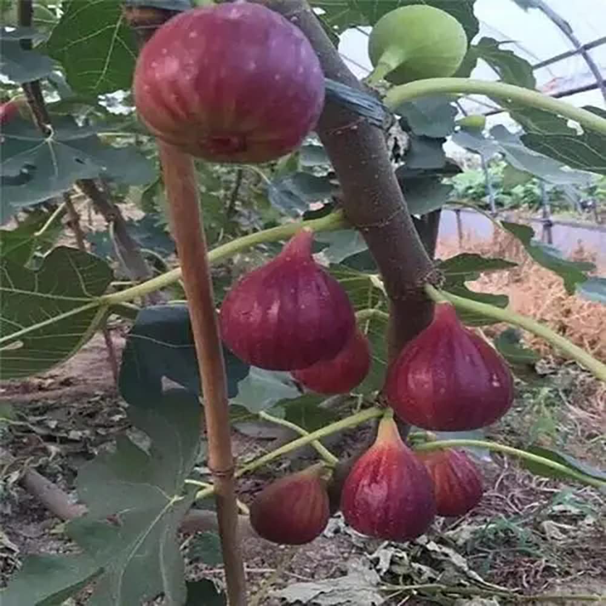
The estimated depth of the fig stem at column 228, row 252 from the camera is 59.1 centimetres.
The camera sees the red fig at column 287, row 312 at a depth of 54.2 centimetres.
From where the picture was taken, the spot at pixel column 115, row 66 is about 66.6 centimetres away.
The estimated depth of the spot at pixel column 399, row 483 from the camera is 61.3 centimetres.
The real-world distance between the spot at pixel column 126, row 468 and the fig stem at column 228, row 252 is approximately 12.5 centimetres.
